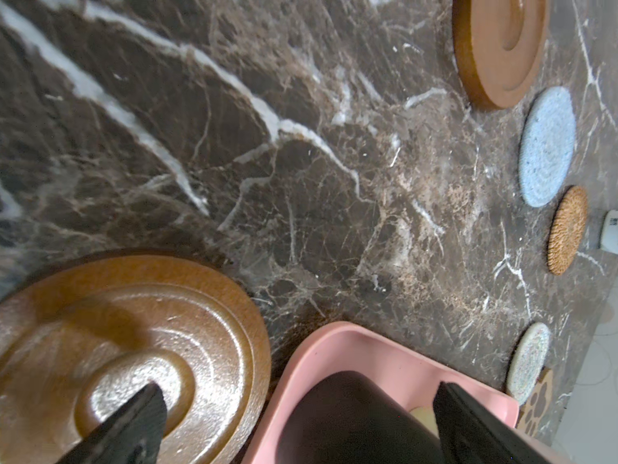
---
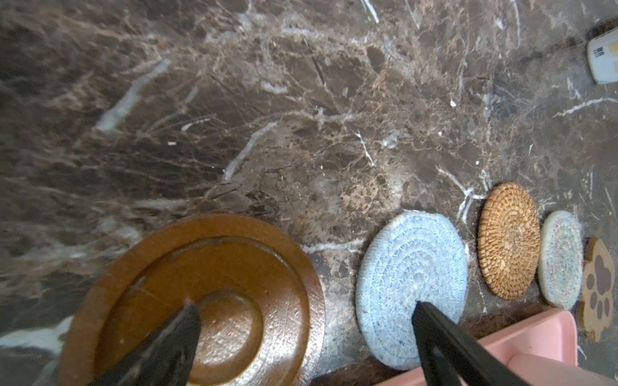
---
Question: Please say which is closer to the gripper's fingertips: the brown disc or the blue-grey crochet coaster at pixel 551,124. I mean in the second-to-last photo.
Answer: The blue-grey crochet coaster.

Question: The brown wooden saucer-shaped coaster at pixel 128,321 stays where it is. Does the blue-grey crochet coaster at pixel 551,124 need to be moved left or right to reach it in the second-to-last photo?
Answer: Left.

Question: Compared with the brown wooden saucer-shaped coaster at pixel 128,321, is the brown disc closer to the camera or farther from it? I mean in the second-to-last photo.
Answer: Farther.

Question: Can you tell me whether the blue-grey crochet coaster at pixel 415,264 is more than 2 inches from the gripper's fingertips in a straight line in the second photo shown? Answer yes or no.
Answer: Yes.

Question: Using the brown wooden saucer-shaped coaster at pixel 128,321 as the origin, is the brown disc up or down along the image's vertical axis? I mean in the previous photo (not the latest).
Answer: Up.

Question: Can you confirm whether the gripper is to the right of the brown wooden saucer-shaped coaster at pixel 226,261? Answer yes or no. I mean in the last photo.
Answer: Yes.

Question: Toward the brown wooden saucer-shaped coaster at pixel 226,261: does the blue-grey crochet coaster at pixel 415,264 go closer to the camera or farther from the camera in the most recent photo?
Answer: Closer.

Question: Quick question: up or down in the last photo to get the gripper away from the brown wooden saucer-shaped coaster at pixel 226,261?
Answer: Down.

